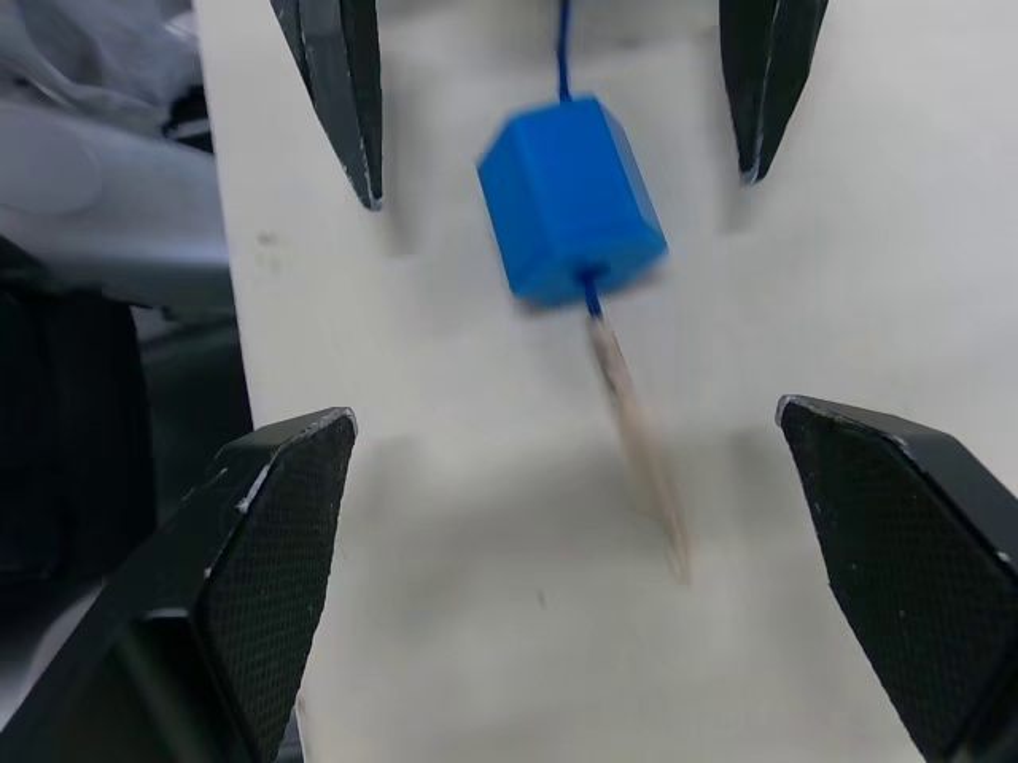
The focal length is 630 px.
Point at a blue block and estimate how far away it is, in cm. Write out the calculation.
Pixel: (567, 197)
Opposite edges: (543, 109), (591, 275)
Size in pixels = √((591 - 543)² + (275 - 109)²) = 173 px
Real size ≈ 3.4 cm
Distance = focal length × real size / size in pixels = 630 × 3.4 / 173 = 12.4 cm
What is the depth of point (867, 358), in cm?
12.7
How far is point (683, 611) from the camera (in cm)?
11.6
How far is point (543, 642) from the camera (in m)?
0.12
